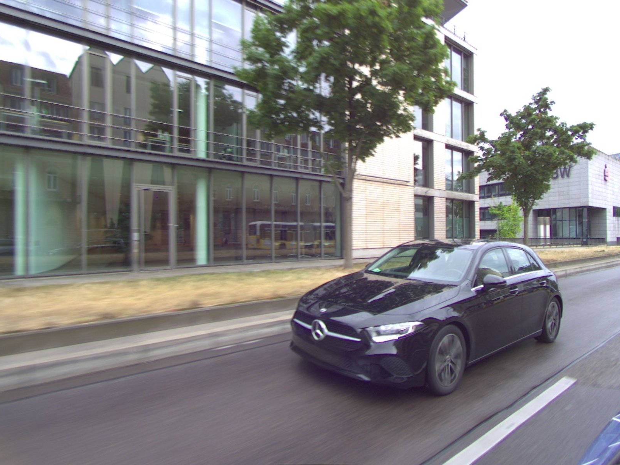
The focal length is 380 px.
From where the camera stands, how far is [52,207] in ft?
46.3

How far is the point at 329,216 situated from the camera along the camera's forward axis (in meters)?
22.3

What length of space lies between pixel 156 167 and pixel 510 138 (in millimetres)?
17699

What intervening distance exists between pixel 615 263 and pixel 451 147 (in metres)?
13.0

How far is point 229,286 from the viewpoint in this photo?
743cm

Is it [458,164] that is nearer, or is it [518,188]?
[518,188]

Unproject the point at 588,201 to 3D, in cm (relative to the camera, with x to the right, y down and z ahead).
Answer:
(3537, -379, 4815)

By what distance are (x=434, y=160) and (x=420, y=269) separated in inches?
835

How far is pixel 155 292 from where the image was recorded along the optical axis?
6608 mm

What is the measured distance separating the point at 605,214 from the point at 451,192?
138ft

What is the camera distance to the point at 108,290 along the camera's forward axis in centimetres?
694

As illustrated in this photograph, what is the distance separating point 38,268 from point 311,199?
16079mm

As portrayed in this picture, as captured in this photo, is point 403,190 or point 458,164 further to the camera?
point 458,164

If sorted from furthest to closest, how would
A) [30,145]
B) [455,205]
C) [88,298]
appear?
1. [455,205]
2. [30,145]
3. [88,298]

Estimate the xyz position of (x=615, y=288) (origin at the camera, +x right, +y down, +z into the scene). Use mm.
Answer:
(8244, 1446, 10264)

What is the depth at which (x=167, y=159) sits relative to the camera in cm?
1435

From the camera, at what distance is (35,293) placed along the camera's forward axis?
23.2 feet

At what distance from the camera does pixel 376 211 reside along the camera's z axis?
70.6ft

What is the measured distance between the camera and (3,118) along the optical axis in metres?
12.7

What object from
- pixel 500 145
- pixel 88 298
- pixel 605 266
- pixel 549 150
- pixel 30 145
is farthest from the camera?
pixel 500 145

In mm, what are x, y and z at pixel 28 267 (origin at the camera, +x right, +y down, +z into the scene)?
(-8658, 1033, 12005)

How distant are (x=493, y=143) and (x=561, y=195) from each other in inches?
1448

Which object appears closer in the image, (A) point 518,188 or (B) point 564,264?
(B) point 564,264
